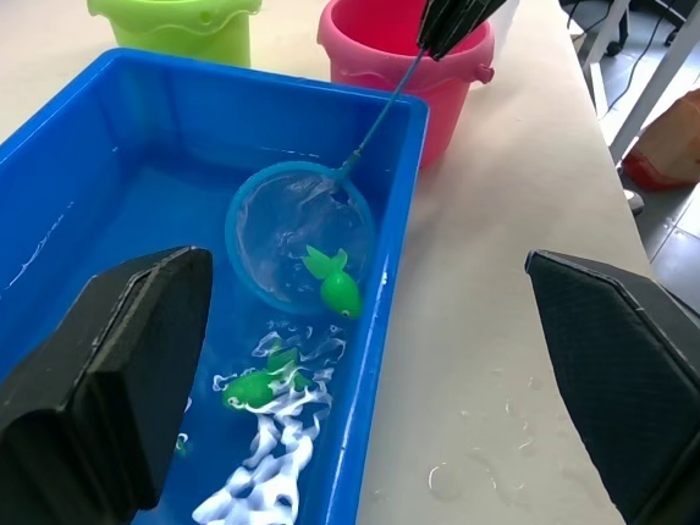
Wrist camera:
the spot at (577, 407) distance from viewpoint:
8.3 centimeters
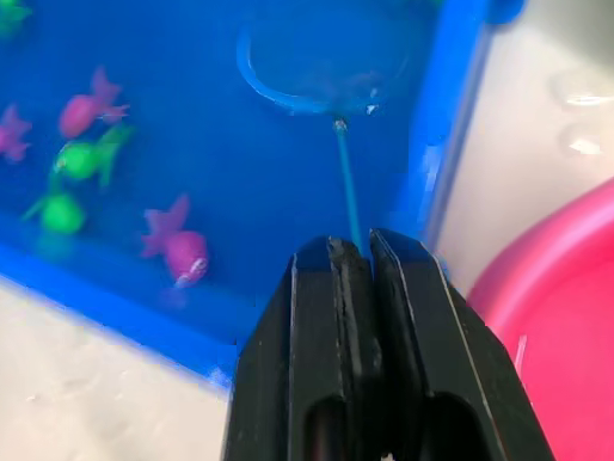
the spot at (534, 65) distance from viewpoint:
18.2 centimeters
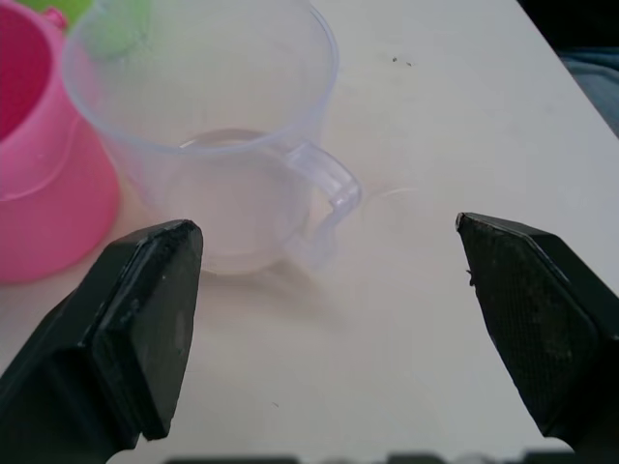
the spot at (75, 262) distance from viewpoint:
19.9 centimeters
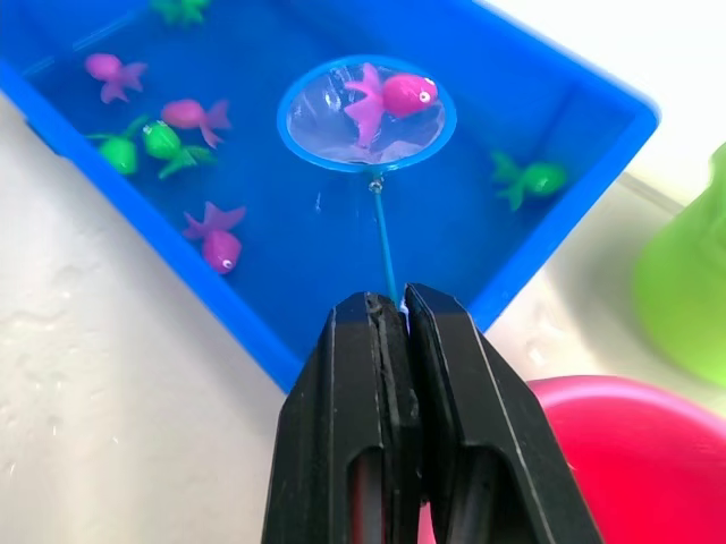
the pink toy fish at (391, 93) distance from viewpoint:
19.6 centimeters
